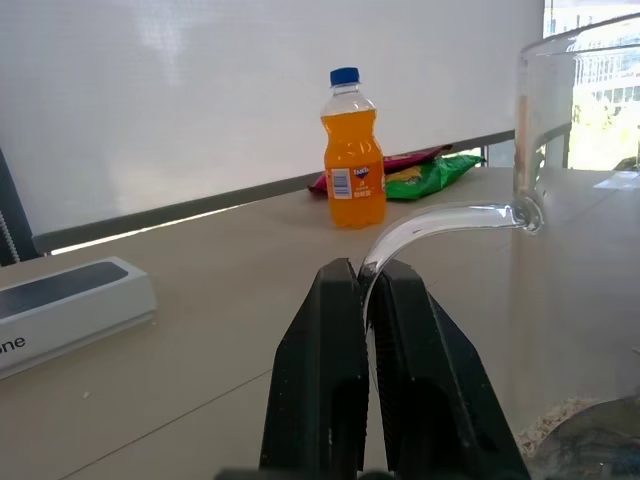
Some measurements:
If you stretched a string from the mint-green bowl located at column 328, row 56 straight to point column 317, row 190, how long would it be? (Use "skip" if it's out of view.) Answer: skip
